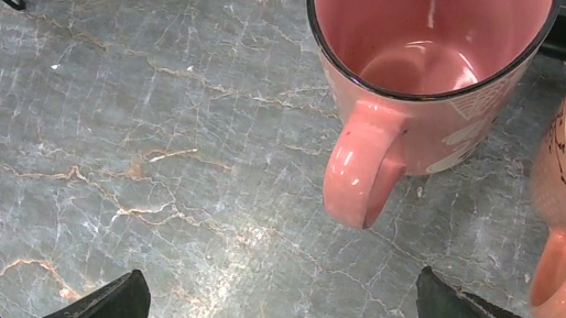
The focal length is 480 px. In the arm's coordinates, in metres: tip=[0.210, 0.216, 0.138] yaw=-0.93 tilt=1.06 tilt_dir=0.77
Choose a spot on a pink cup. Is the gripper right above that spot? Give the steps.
Pink cup: pixel (430, 29)
Spot straight below the gripper: (333, 293)
Gap right in the image: about 0.059 m
Gap up in the image: about 0.142 m
Image right, in the arm's axes = (cos(yaw), sin(yaw)) = (cos(-0.93), sin(-0.93)) = (0.598, -0.802)
Image up, in the arm's axes = (-sin(yaw), cos(yaw)) = (0.802, 0.598)
Move = gap right * image right + gap up * image up = 0.059 * (0.598, -0.802) + 0.142 * (0.802, 0.598) = (0.149, 0.038) m
Target = tip + move = (0.210, 0.216) + (0.149, 0.038) = (0.359, 0.254) m
Distance to move = sqrt(0.149^2 + 0.038^2) = 0.154 m
Lined up (within 0.02 m)? 0.154 >= 0.02, so no
